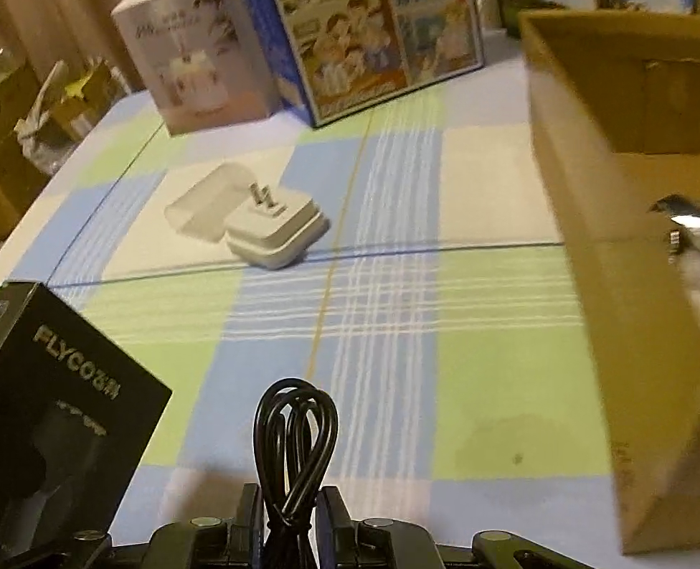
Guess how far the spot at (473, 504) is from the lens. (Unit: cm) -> 23.6 cm
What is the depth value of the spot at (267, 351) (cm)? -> 33.9 cm
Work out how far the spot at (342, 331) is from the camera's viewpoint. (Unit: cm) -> 33.8 cm
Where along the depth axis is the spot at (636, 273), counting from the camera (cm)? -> 18.5 cm
